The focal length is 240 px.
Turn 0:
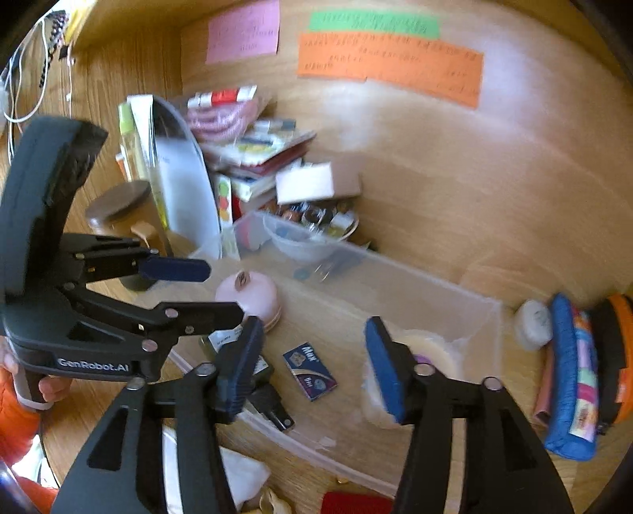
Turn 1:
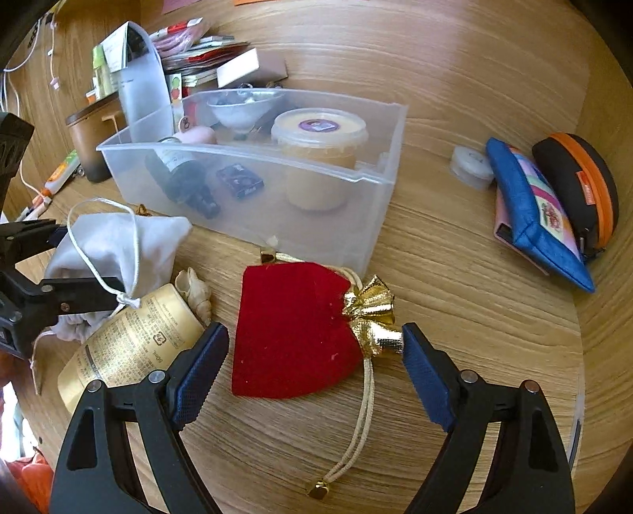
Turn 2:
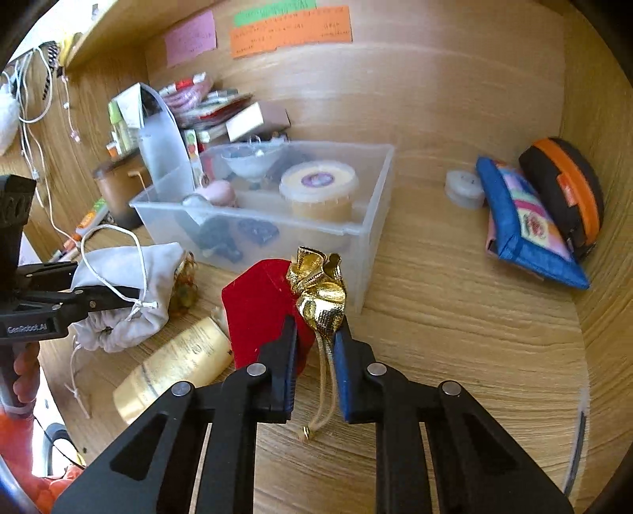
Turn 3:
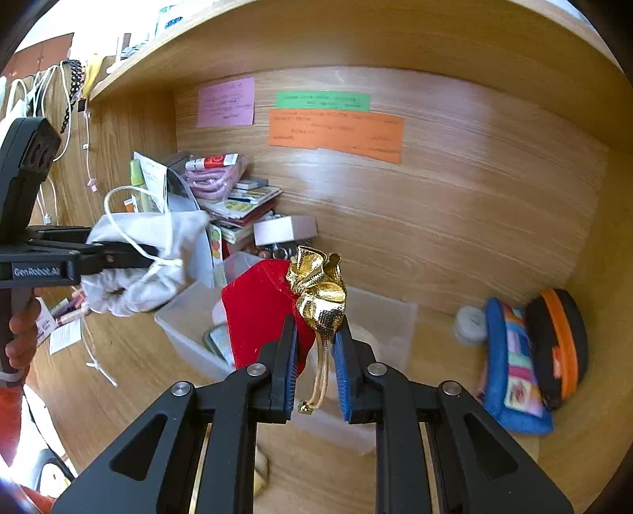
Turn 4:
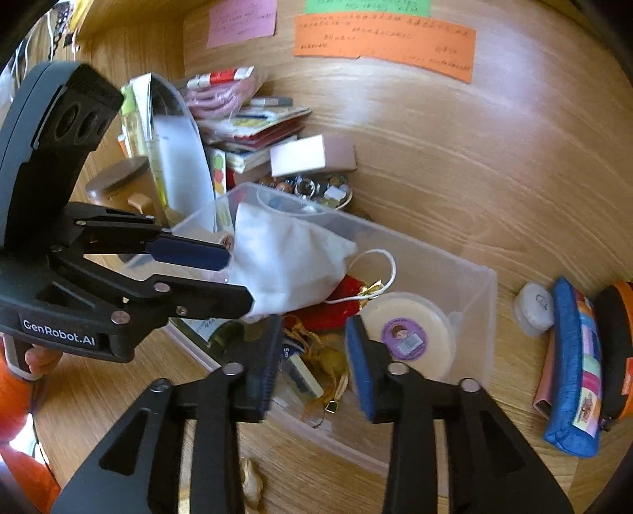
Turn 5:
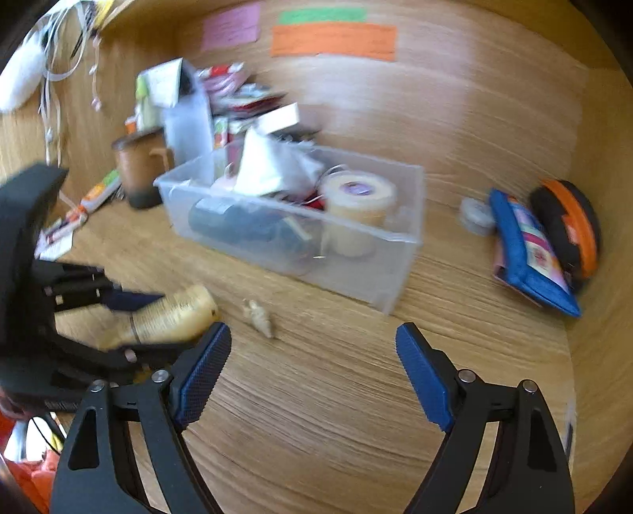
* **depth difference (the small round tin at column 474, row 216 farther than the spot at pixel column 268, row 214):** 11.2 cm
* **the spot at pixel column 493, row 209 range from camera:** 27.0 cm
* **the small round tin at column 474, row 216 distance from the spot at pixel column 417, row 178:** 13.4 cm
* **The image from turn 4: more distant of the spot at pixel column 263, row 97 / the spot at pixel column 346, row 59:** the spot at pixel column 263, row 97
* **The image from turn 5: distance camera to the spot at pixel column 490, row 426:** 11.3 cm
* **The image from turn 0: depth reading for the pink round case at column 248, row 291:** 20.8 cm
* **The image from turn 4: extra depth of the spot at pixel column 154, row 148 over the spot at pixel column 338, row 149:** 4.6 cm
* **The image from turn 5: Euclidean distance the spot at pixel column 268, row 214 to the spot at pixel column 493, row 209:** 30.7 cm
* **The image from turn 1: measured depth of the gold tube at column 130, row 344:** 9.2 cm
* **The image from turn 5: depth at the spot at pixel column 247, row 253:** 22.4 cm
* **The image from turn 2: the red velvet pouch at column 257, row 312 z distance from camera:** 11.8 cm
